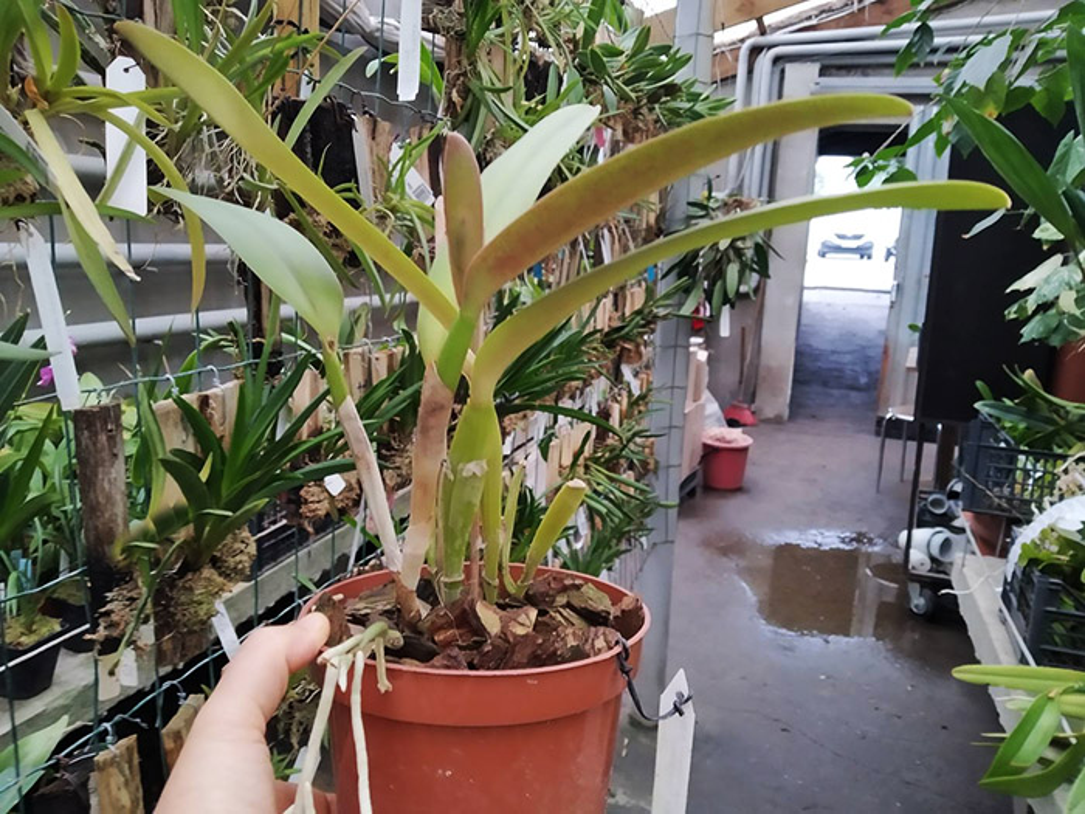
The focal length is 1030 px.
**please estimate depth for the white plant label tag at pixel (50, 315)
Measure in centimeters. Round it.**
Its depth is about 61 centimeters.

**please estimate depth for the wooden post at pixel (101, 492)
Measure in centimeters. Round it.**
Its depth is about 69 centimeters.

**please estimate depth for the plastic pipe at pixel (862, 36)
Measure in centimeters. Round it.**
Its depth is about 494 centimeters.

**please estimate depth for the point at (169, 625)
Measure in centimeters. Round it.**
Its depth is about 74 centimeters.

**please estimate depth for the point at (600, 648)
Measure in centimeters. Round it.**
Its depth is about 66 centimeters.

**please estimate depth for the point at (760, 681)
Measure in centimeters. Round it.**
Its depth is about 257 centimeters.

